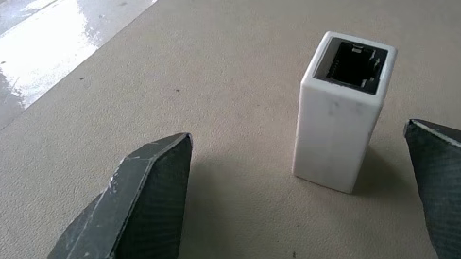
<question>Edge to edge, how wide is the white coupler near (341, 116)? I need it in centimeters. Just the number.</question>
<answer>1.7</answer>
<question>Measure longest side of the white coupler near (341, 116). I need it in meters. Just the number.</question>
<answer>0.039</answer>
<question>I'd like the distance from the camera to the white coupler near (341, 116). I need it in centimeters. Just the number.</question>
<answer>8.1</answer>
